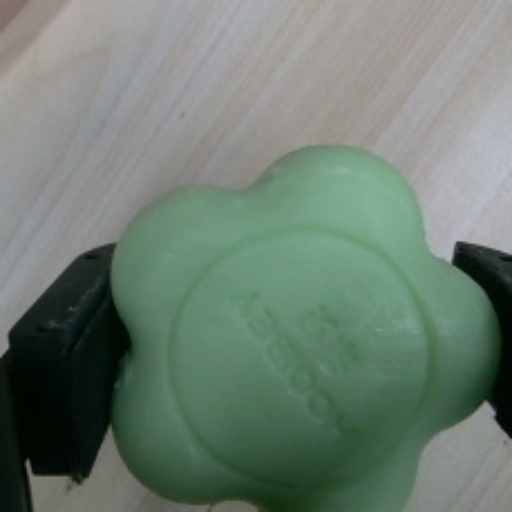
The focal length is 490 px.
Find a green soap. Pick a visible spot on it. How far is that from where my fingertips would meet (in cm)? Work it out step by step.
Where the fingertips would meet: at (292, 276), depth ≈ 11.4 cm
Green soap: at (314, 352), depth ≈ 7.1 cm
Forward = object depth - fingertip depth = 7.1 - 11.4 = -4.3 cm
Right of the fingertips ≈ 0.0 cm
Down from the fingertips ≈ 0.8 cm
Straight-line distance = √(forward² + right² + down²) = √((-4.3)² + 0.0² + 0.8²) = 4.4 cm
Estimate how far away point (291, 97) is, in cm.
15.5
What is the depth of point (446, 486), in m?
0.16
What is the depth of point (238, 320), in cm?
7.2
